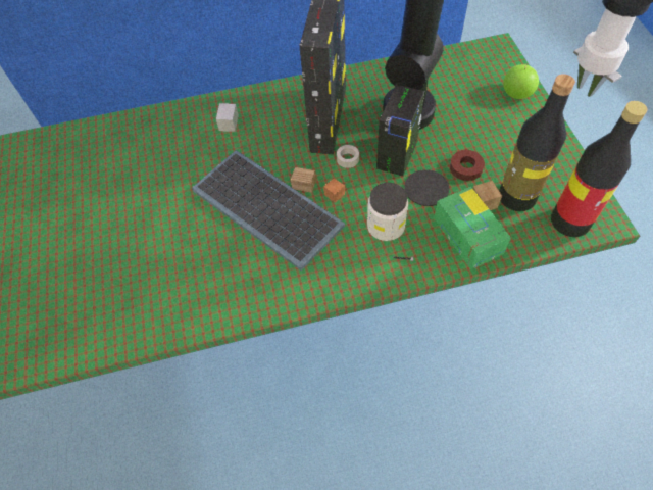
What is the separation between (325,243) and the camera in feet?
3.548

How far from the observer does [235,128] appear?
1.254m

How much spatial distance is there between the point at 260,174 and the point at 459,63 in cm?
56.2

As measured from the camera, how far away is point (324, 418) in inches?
71.46

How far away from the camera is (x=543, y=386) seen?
6.033 ft

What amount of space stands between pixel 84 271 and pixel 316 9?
0.655 meters

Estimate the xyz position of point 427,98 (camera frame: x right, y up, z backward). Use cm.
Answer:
(22.1, 32.1, -123.6)

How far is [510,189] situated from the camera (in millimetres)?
1075

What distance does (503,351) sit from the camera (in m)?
1.906

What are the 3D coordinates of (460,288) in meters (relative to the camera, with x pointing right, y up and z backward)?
(0.486, -0.157, -2.037)

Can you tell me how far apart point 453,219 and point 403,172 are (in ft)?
0.578

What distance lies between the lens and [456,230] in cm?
103.6

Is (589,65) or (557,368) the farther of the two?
(557,368)

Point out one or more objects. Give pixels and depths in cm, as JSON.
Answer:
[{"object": "coaster", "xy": [427, 187], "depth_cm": 114.8}, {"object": "box", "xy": [399, 130], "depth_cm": 106.1}, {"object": "block", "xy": [303, 180], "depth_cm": 113.4}]

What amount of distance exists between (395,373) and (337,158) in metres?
0.947

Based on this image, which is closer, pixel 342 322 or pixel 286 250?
pixel 286 250

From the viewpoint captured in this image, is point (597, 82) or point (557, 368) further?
point (557, 368)

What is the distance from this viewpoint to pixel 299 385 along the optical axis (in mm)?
1875
